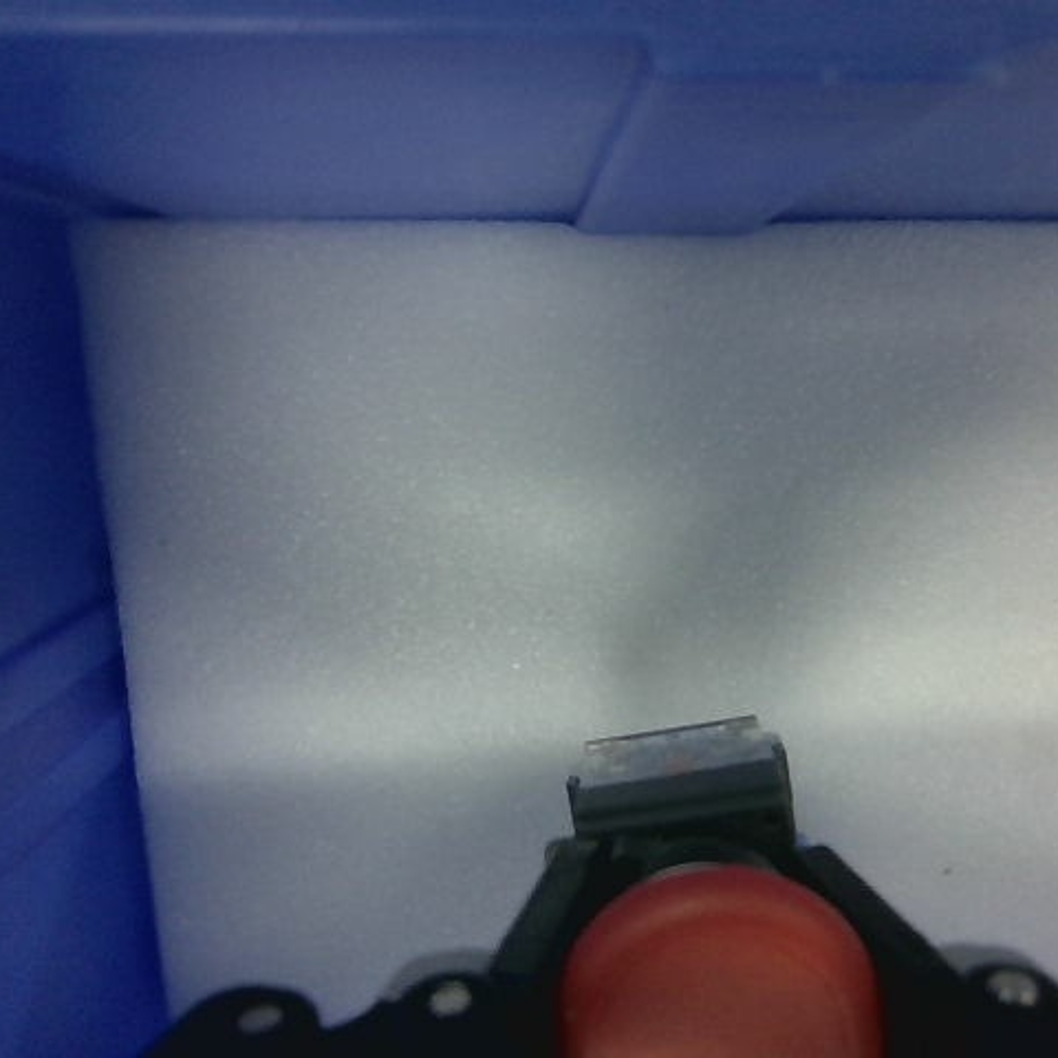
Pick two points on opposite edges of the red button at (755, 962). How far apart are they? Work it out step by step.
Real size ≈ 3.6 cm
Endpoints: (569, 962), (869, 962)
Size in the image = 869 − 569 = 300 px
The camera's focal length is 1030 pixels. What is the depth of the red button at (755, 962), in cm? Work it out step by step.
Depth = focal length × real size ÷ size in the image = 1030 × 3.6 ÷ 300 = 12.4 cm
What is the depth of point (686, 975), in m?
0.120
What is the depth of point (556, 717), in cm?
20.7
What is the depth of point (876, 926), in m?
0.130
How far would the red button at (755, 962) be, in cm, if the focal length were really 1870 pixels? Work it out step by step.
Depth = focal length × real size ÷ size in the image = 1870 × 3.6 ÷ 300 = 22.4 cm
